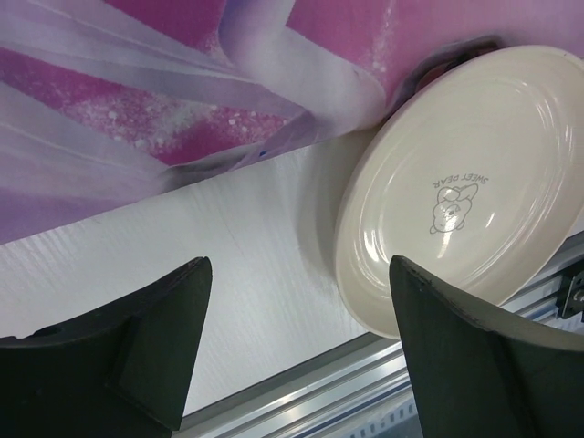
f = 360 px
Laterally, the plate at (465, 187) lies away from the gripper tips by 4.5 in to the right.
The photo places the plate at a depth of 9.5 in.
